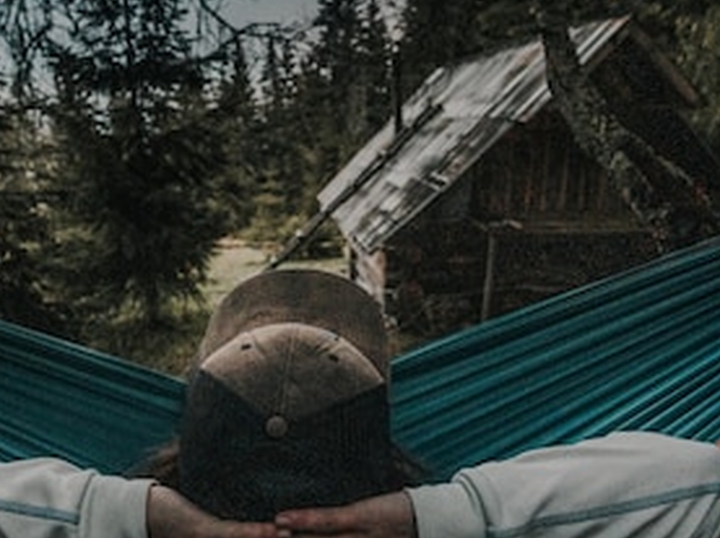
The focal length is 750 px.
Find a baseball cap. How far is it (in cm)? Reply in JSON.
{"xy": [289, 398], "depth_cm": 66.5}
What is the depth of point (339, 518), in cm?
65.2
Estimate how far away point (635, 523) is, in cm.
65.7
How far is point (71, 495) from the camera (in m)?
0.669
